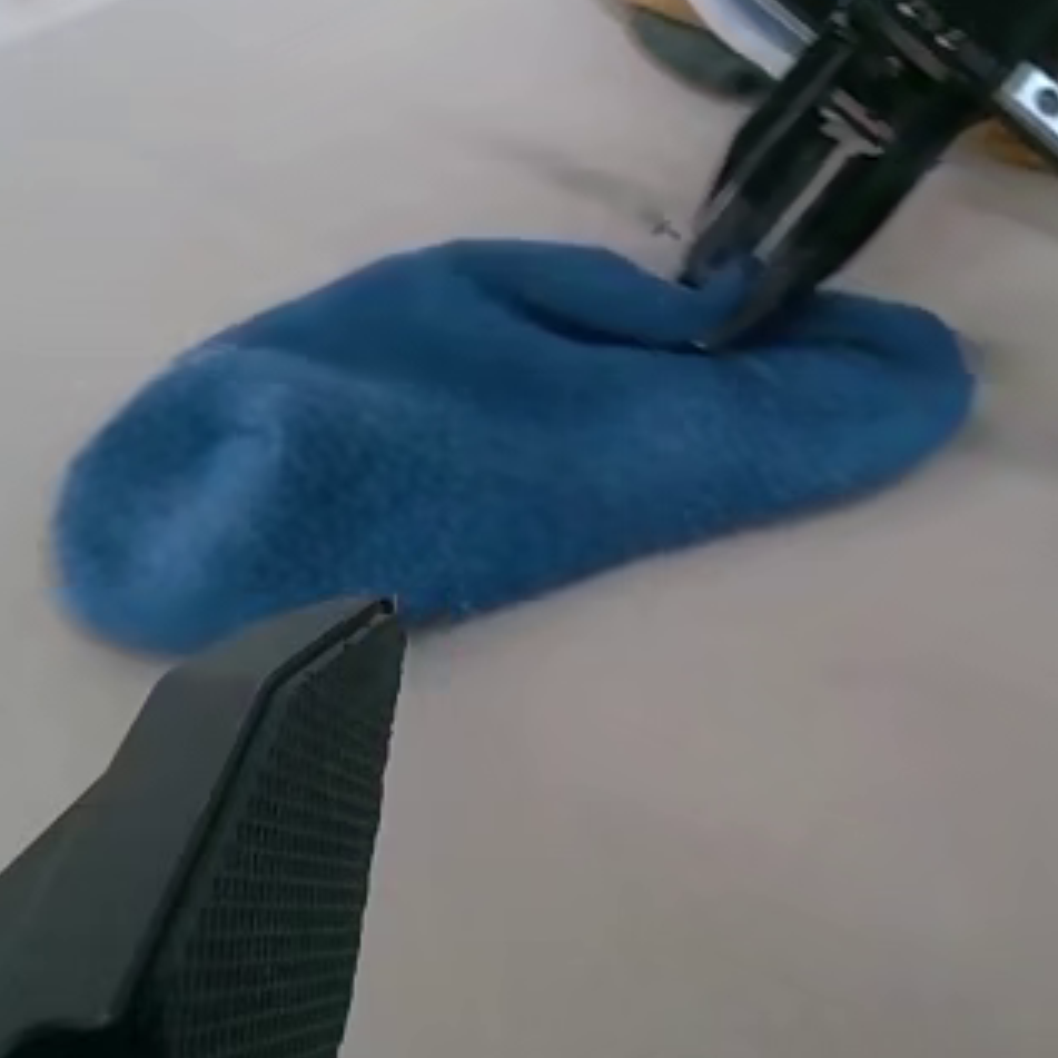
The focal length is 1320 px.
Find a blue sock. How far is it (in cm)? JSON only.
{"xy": [475, 425], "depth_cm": 23.0}
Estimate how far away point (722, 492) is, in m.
0.24
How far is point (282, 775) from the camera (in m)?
0.08
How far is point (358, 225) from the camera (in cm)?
29.8
